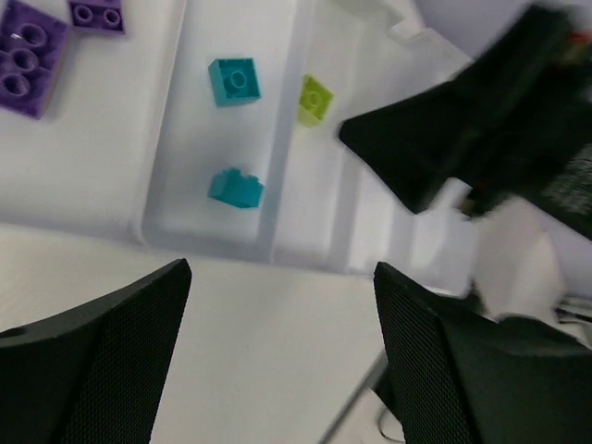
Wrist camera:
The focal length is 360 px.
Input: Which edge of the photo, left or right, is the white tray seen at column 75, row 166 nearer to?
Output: left
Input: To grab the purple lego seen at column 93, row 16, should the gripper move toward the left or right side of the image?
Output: left
